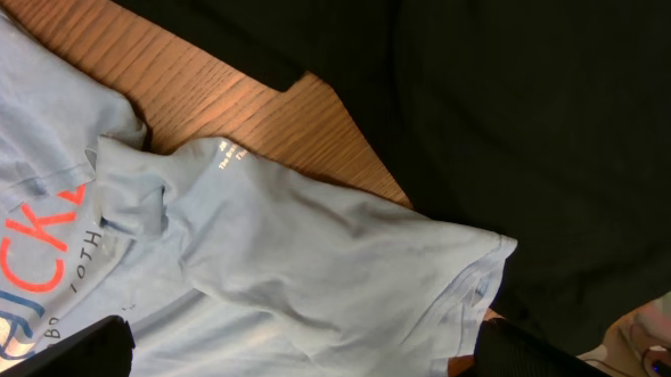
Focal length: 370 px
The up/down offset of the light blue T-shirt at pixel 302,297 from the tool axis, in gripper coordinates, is 16cm down.
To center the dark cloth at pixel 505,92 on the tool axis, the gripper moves 16cm to the right and 3cm up.
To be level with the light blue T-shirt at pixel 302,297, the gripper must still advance 21cm.
